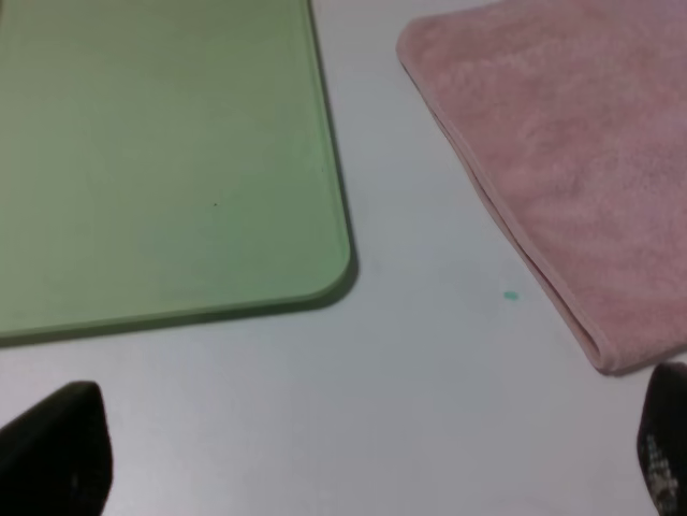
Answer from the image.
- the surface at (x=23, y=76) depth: 43.8 centimeters.
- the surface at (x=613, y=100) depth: 40.9 centimeters.
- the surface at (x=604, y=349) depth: 32.8 centimeters.
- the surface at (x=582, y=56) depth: 42.9 centimeters.
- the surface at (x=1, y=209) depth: 38.5 centimeters.
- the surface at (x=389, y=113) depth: 42.7 centimeters.
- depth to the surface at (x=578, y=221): 37.0 centimeters.
